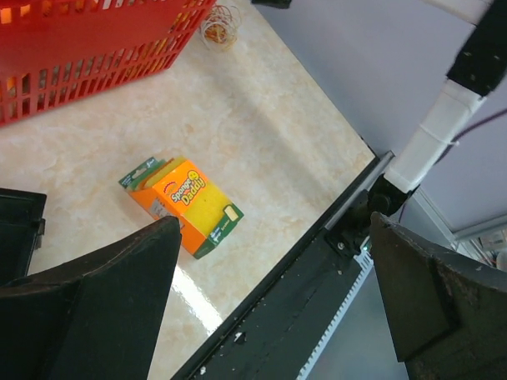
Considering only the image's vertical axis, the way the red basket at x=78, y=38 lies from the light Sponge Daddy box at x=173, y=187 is up.
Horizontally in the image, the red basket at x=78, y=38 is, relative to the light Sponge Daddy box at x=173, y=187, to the left.
